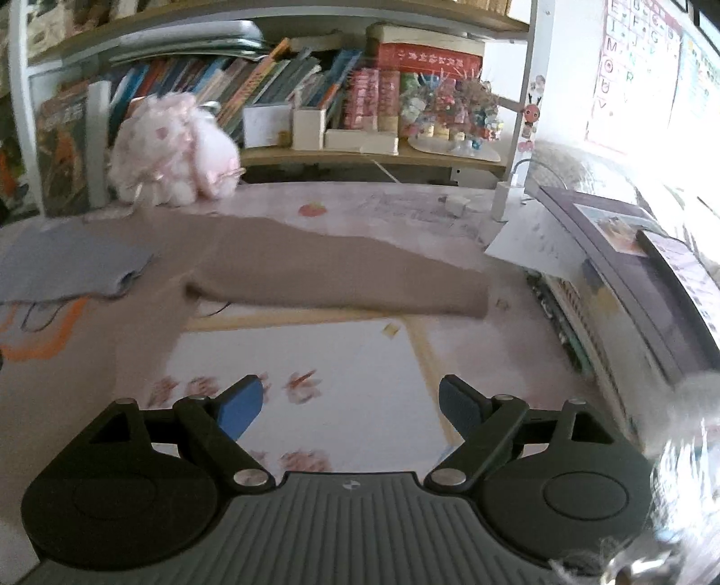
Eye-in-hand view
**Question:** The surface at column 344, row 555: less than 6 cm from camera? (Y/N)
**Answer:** Y.

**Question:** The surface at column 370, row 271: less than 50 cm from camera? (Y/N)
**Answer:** Y.

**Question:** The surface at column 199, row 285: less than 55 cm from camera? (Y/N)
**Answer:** Y.

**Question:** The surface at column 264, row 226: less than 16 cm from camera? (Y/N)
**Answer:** N.

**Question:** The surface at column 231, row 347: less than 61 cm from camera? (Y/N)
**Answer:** Y.

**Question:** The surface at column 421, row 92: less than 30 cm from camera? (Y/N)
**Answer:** N.

